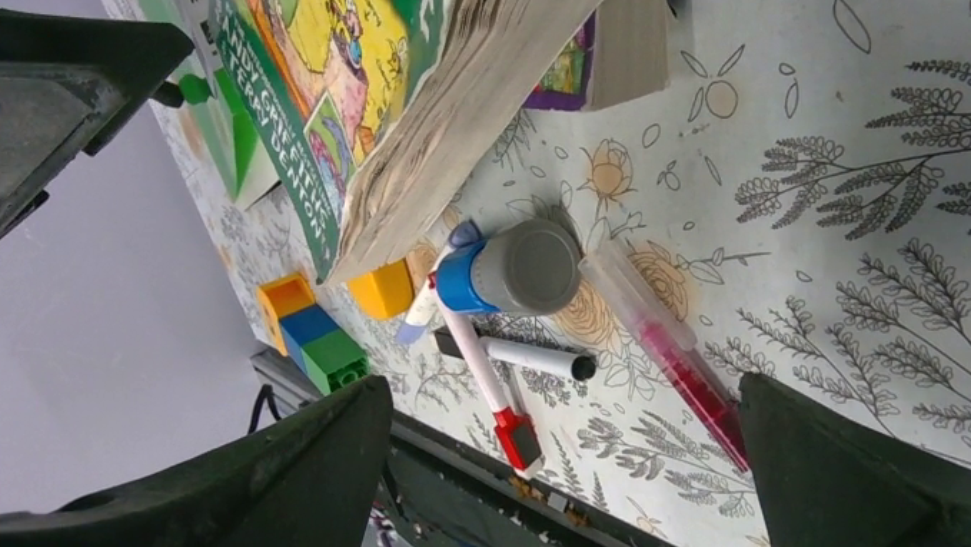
lateral move to align with the floral cloth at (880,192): Right: 7 cm
sensor-to-floral cloth distance: 13 cm
